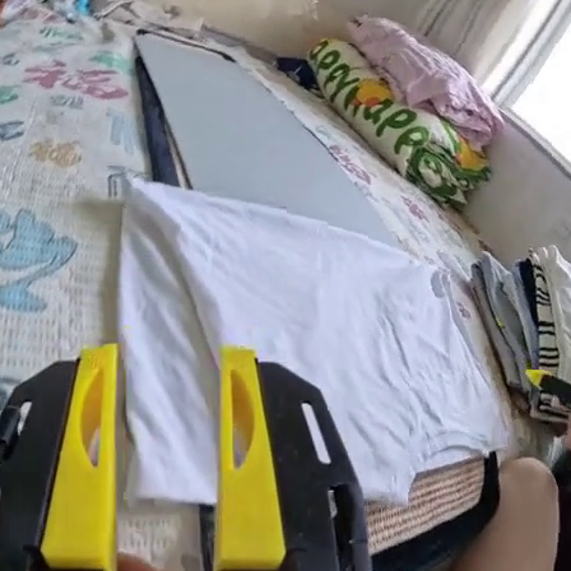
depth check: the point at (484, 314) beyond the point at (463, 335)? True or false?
true
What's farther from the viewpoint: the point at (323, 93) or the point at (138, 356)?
the point at (323, 93)
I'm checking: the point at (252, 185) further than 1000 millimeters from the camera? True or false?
false
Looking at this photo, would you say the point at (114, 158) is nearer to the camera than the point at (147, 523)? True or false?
false
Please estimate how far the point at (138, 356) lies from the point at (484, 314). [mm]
992 millimeters
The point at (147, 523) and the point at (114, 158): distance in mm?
501 millimeters
